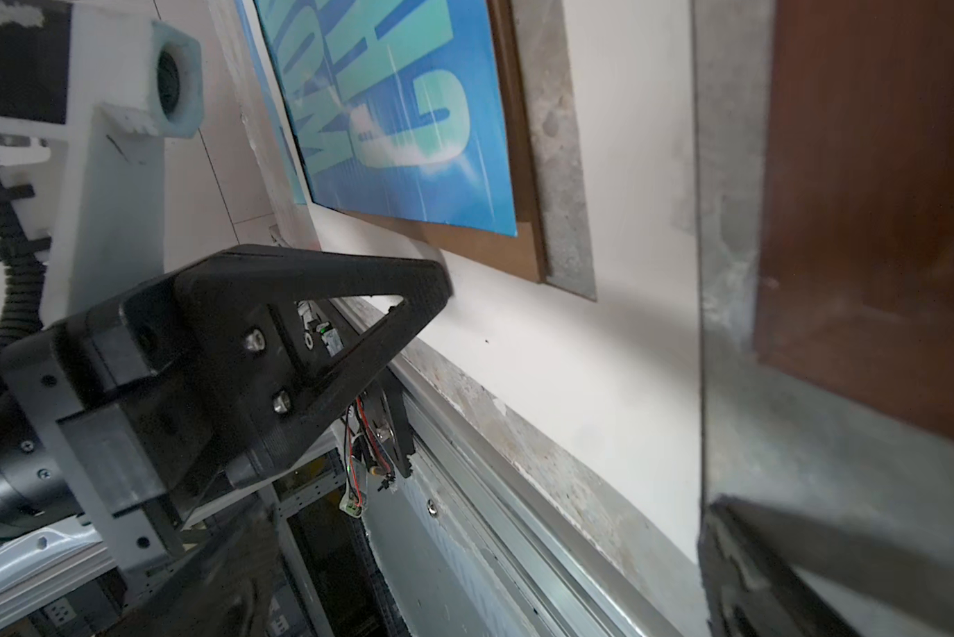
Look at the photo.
What lateral offset do the fingertips have to make up to be aligned with the brown backing board seen at (513, 255)? (in millimetres)

right by 7

Along the gripper's pointing direction, would the brown backing board seen at (513, 255) lie beyond a 90 millimeters advance? (yes/no)

No.

Determine, in the wrist camera frame, whether the TCP must shift up or down to point straight at the brown backing board seen at (513, 255).

up

